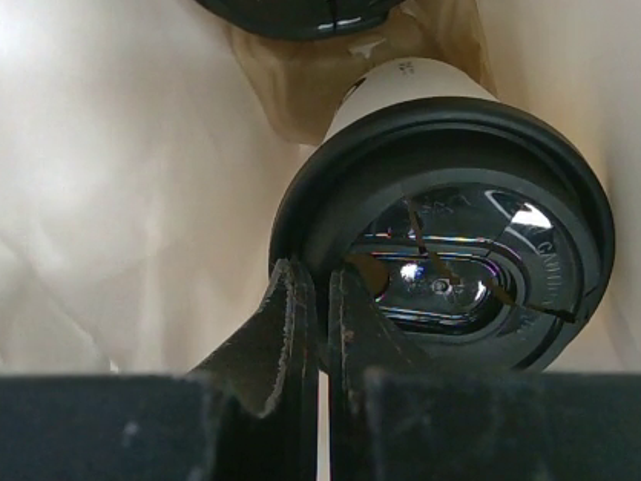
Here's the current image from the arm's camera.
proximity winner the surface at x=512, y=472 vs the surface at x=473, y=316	surface at x=512, y=472
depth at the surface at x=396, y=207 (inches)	5.4
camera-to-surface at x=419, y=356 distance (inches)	3.4
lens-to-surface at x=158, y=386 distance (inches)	1.4
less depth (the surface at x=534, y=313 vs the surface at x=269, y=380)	surface at x=269, y=380
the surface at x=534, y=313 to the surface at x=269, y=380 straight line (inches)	3.7
